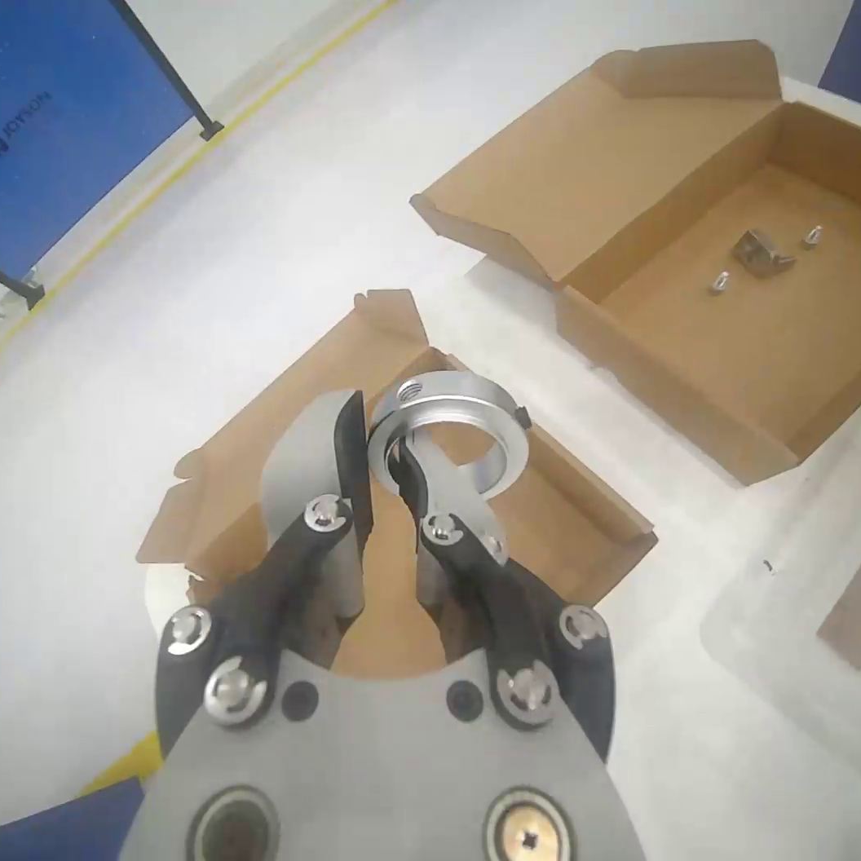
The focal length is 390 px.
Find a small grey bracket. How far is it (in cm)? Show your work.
Pixel: (755, 249)
Endpoints: (739, 238), (781, 272)
Apparent size = √((781 − 739)² + (272 − 238)²) = 54 px
Physical size ≈ 4.8 cm
Distance = focal length × physical size / apparent size = 390 × 4.8 / 54 = 34.7 cm
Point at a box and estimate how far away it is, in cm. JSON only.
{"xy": [621, 192], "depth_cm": 36.2}
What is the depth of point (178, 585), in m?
0.424
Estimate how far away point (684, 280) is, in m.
0.367
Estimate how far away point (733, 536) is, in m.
0.287
